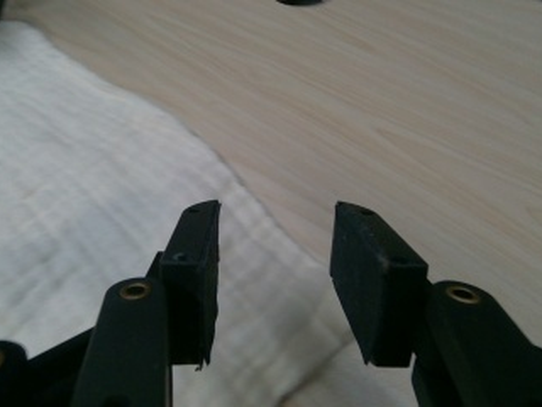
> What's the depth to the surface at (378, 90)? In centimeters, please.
20.6
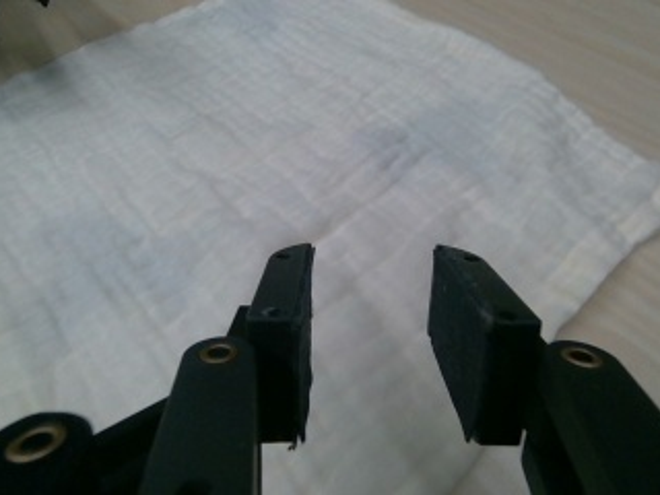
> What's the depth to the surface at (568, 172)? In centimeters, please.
20.1
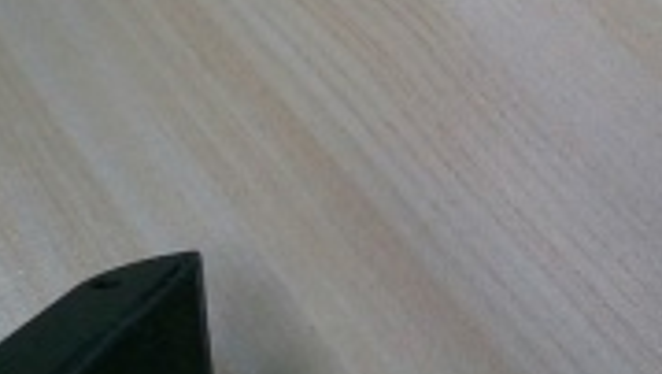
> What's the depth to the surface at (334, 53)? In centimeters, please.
12.7
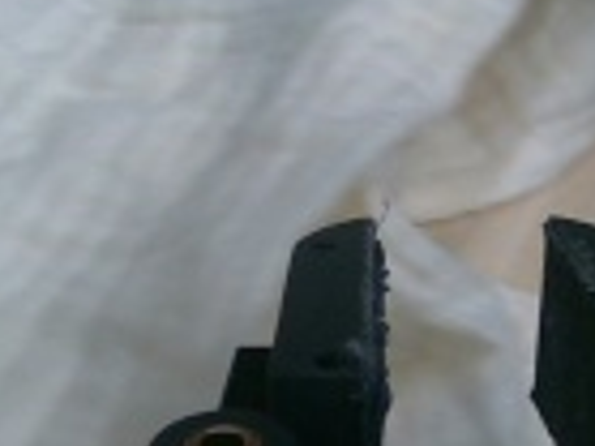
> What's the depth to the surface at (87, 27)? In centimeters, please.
22.0
